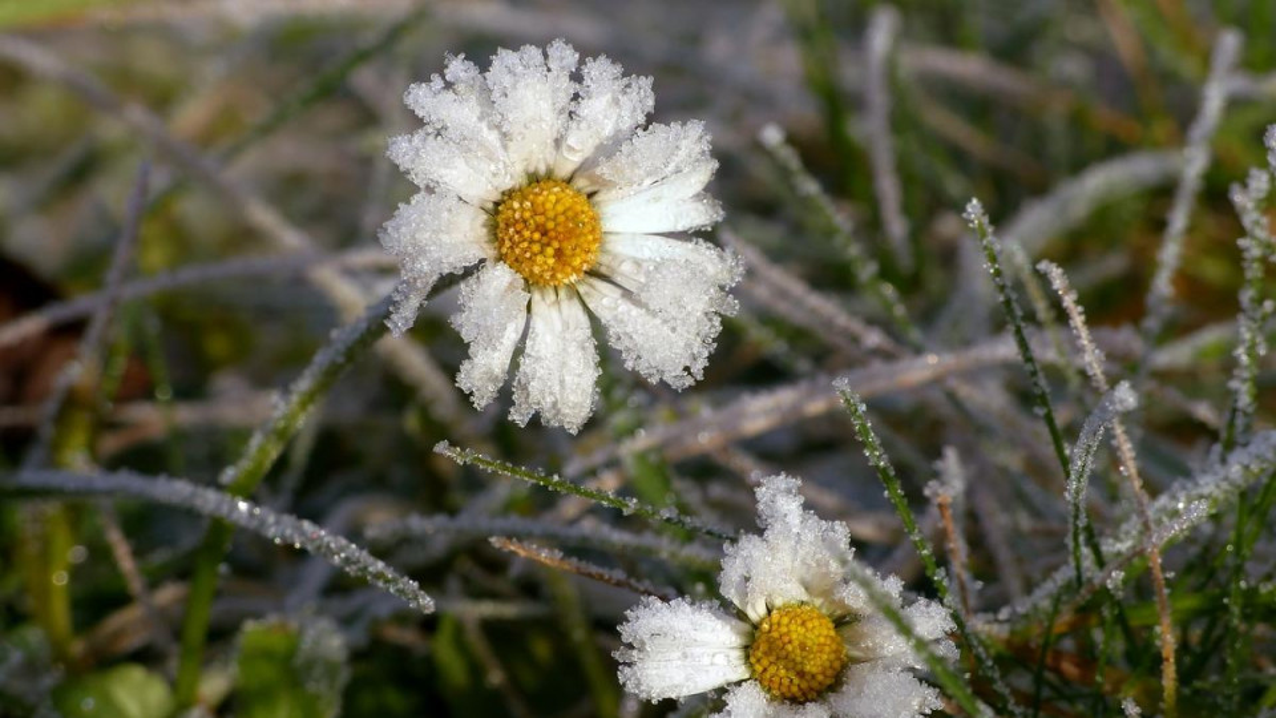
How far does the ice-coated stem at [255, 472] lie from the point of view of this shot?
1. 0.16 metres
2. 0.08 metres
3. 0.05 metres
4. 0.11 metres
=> 4
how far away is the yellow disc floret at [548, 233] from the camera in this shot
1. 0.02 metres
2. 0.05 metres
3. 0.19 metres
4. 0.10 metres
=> 4
